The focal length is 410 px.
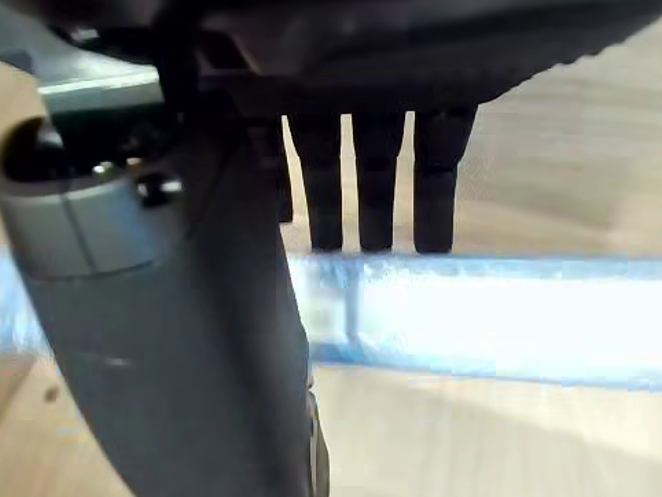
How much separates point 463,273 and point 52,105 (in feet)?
0.273

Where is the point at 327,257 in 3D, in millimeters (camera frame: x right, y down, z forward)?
(-1, 2, 105)

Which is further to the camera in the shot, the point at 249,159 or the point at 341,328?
the point at 341,328

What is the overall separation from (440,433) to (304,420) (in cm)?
22.6

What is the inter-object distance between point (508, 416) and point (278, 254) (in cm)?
26.4

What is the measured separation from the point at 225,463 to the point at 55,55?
0.202 feet

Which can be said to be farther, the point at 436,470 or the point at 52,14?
the point at 436,470

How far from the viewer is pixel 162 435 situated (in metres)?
0.062

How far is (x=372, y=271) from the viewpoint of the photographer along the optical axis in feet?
0.327

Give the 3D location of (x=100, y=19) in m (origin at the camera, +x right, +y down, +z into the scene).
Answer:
(-0.026, -0.026, 0.046)

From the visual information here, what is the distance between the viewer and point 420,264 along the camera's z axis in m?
0.099

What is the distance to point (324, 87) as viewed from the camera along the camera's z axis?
2.48 inches

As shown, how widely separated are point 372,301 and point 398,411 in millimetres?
209

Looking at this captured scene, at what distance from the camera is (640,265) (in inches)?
3.56

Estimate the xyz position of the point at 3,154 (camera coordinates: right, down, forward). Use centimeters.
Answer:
(-4.2, -1.2, 5.2)

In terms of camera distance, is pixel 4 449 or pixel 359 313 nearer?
pixel 359 313

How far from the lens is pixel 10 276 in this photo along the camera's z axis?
0.132m

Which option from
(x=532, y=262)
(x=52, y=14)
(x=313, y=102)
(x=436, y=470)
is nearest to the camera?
(x=52, y=14)

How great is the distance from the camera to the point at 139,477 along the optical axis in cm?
6.7

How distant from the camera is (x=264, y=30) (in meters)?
0.049

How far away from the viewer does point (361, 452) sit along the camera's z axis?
27.4 centimetres

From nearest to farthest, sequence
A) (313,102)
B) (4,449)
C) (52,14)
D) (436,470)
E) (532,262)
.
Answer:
(52,14) < (313,102) < (532,262) < (436,470) < (4,449)
